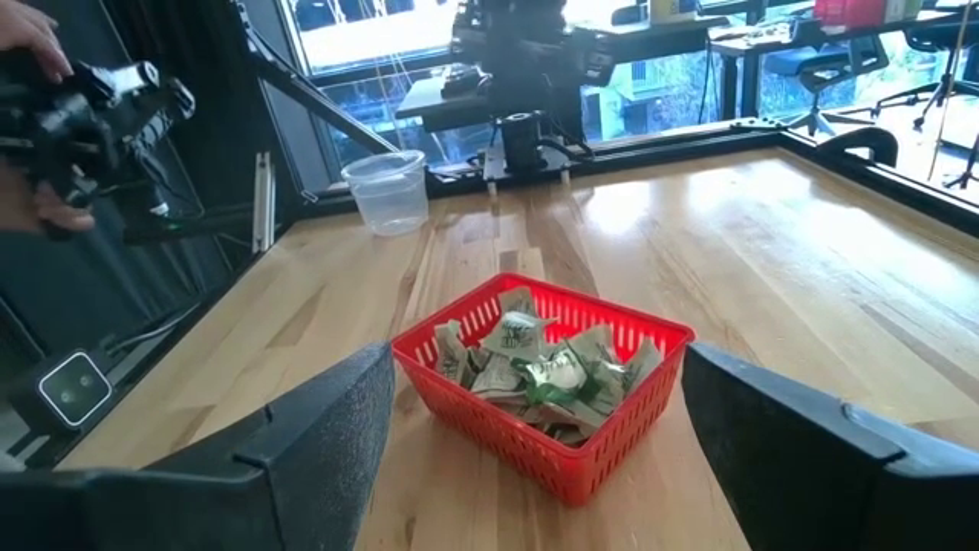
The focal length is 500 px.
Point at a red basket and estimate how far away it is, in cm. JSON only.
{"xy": [569, 469], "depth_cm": 22.9}
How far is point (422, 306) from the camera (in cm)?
46.9
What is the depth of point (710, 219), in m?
0.534
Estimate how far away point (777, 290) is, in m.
0.399
